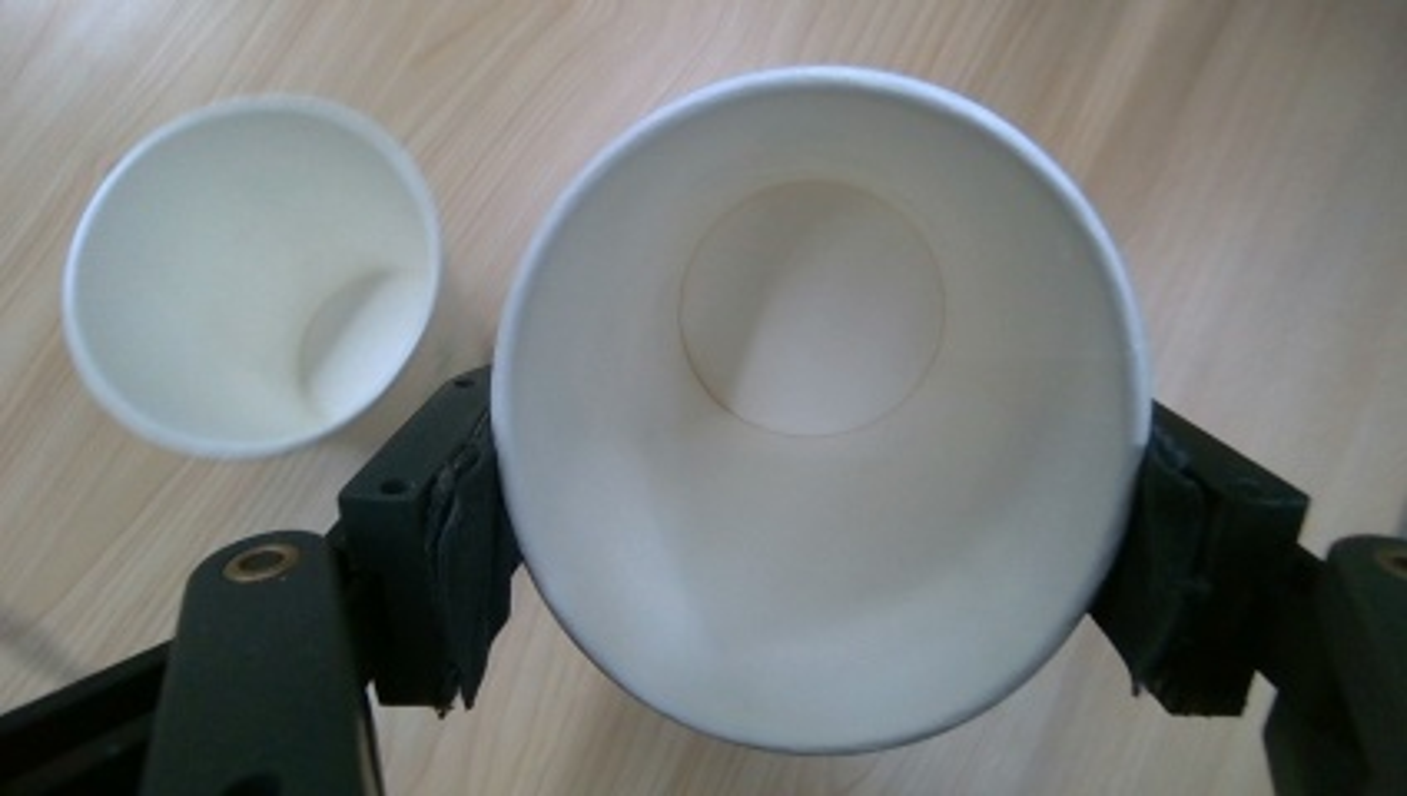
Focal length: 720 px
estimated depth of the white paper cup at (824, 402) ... 14cm.
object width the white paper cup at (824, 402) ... 7cm.
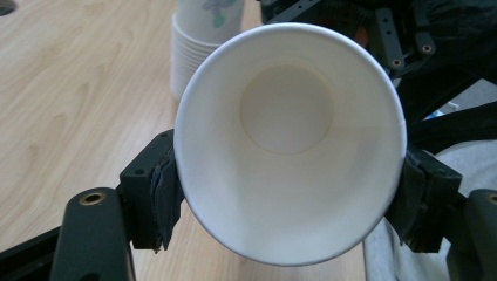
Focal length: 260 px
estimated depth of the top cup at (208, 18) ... 23cm.
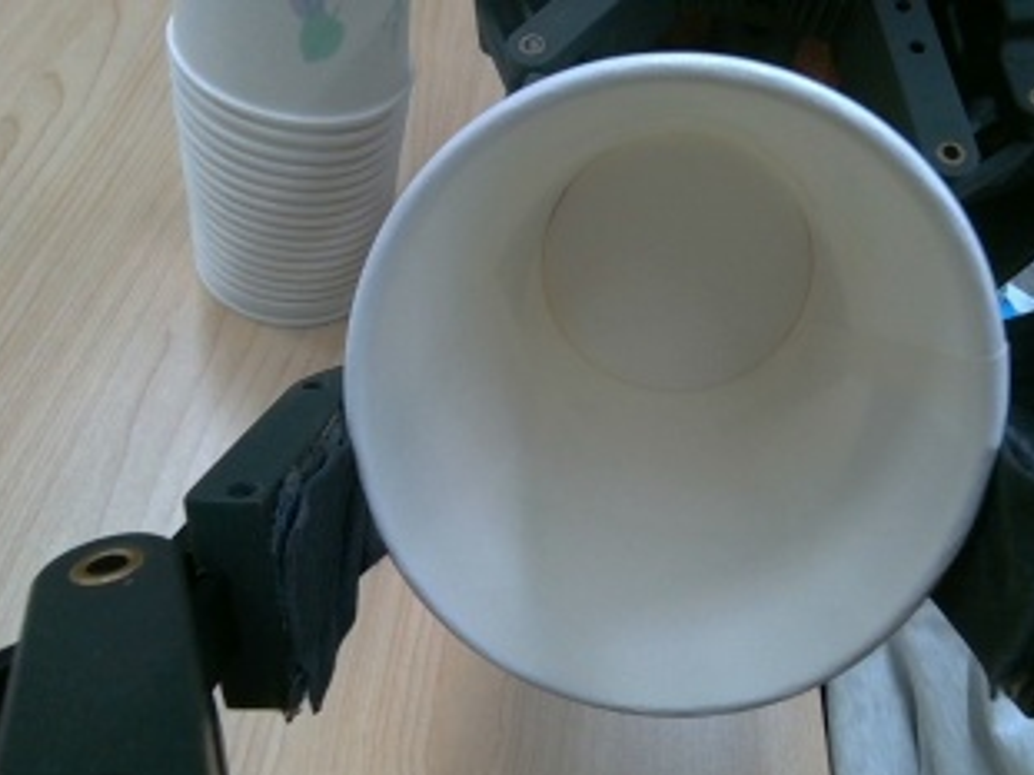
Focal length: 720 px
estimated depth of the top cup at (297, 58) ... 19cm.
